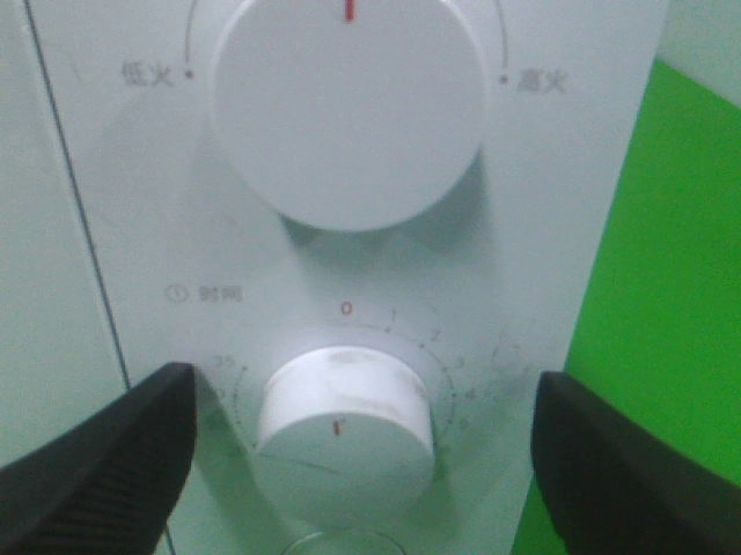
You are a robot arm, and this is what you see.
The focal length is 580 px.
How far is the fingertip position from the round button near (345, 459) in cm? 1.3
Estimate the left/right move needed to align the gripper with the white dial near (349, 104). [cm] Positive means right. -0.4
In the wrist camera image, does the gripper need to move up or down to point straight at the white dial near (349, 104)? up
